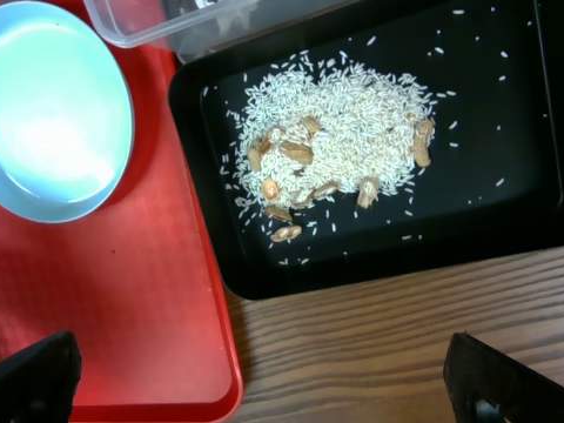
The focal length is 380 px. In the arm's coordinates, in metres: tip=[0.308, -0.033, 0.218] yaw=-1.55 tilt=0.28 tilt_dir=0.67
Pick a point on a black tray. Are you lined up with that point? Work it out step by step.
Black tray: at (549, 209)
Spot straight below the gripper: (311, 198)
Gap right in the picture ≈ 0.175 m
Gap up in the picture ≈ -0.002 m
Picture right, in the arm's axes = (cos(yaw), sin(yaw)) = (cos(-1.55), sin(-1.55)) = (0.021, -1.000)
Picture up, in the arm's axes = (-sin(yaw), cos(yaw)) = (1.000, 0.021)
Move = gap right * picture right + gap up * picture up = 0.175 * (0.021, -1.000) + (-0.002) * (1.000, 0.021) = (0.002, -0.175) m
New position = tip + move = (0.308, -0.033) + (0.002, -0.175) = (0.310, -0.208) m
Distance to move = sqrt(0.002^2 + (-0.175)^2) = 0.175 m
Lined up (within 0.02 m)? 0.175 >= 0.02, so no
